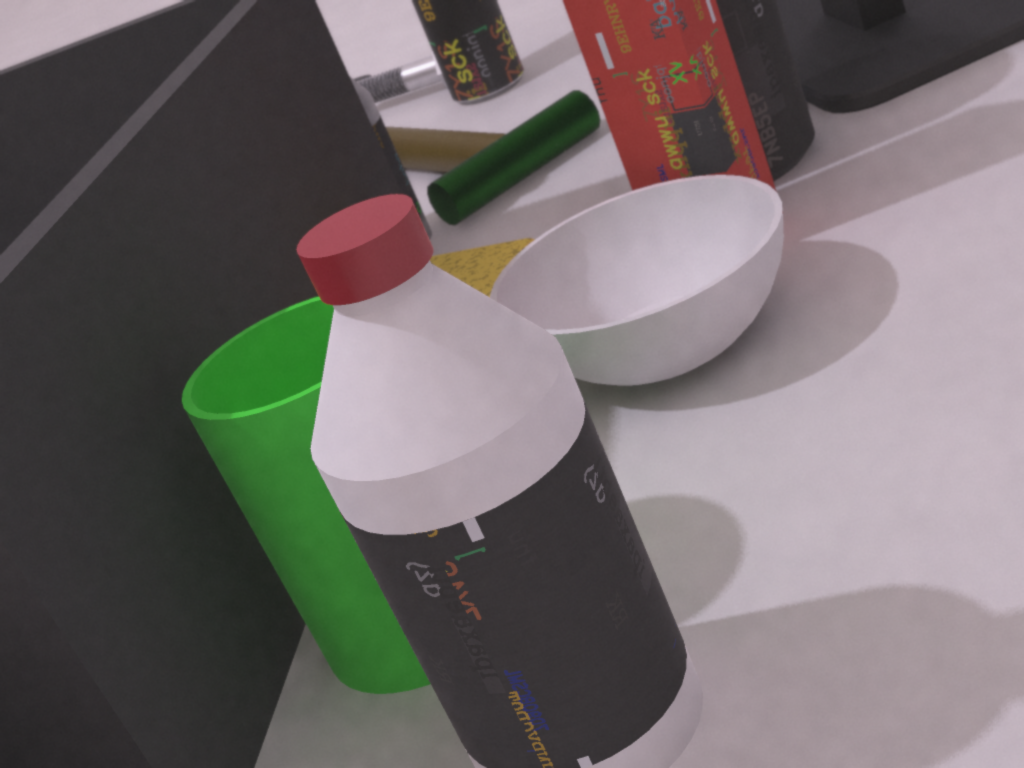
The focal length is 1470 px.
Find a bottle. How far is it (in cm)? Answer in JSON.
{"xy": [490, 510], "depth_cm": 34.8}
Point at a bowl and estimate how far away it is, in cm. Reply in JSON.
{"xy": [649, 272], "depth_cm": 62.8}
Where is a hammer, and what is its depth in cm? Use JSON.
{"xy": [492, 154], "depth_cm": 80.9}
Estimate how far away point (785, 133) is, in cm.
68.7
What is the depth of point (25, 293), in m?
0.41
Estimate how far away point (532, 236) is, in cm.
75.2
